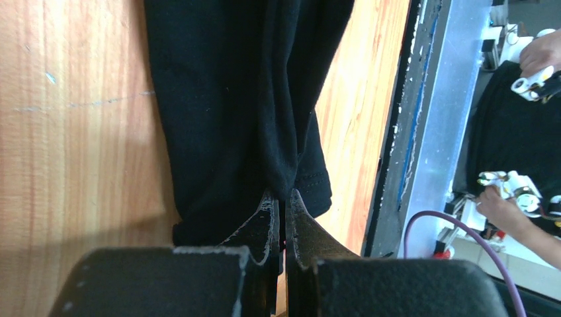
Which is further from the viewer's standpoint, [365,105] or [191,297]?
[365,105]

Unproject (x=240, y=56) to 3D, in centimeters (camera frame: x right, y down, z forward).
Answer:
(-2.0, -4.6, 12.5)

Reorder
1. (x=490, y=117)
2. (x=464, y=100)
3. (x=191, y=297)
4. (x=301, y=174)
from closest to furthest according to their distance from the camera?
(x=191, y=297)
(x=301, y=174)
(x=464, y=100)
(x=490, y=117)

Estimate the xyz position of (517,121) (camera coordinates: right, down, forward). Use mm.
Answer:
(635, -111, 777)

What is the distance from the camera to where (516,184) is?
0.758 m

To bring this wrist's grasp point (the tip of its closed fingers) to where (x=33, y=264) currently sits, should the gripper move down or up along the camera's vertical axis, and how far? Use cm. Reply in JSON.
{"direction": "down", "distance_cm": 1.7}

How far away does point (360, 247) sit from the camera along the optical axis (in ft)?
1.118

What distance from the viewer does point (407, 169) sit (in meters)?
0.409

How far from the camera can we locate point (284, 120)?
12.8cm

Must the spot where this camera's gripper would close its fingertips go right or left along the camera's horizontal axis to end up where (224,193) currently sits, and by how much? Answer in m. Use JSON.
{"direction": "left", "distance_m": 0.026}

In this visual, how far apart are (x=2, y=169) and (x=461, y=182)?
1022mm

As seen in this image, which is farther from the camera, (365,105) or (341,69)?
(365,105)

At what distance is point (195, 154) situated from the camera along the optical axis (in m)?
0.125

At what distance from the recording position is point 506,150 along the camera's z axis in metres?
0.791

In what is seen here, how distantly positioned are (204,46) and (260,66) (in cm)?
2.4

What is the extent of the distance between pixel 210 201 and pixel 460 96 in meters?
0.659

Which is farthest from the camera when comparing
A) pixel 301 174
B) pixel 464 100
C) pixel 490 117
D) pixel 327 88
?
pixel 490 117

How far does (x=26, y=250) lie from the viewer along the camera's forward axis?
9.3 cm

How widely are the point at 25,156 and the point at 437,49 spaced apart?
1.522 feet

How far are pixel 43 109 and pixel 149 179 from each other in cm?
4.4

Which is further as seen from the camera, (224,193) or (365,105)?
(365,105)

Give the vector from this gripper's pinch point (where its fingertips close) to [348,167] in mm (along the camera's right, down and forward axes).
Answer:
(60, -12, 118)

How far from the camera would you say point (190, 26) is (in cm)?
11.2

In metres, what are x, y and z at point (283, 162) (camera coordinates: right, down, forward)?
(-0.001, 0.001, 0.131)

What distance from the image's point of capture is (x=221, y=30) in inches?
4.72

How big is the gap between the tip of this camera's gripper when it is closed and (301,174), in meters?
0.016

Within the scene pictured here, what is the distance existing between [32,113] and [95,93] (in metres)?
0.019
